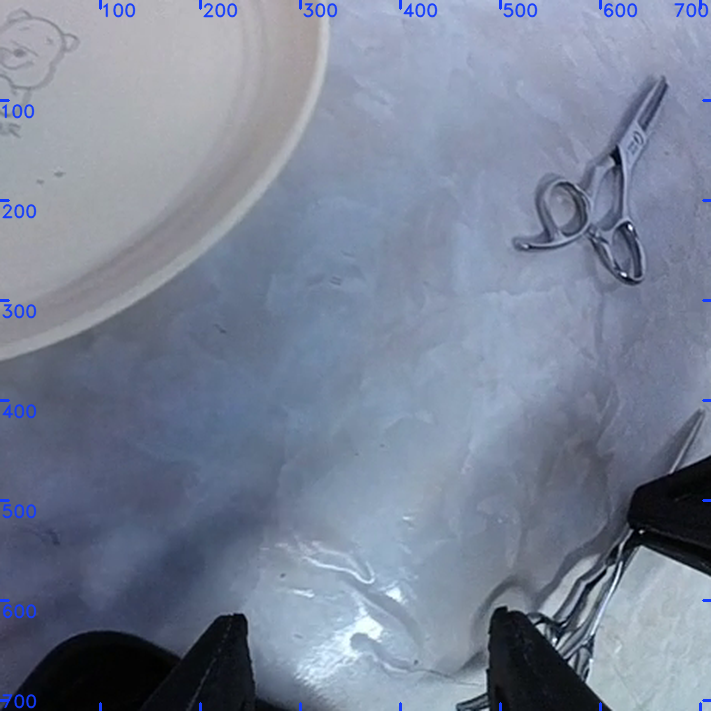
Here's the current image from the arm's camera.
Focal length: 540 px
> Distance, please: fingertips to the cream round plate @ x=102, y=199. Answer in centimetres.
13
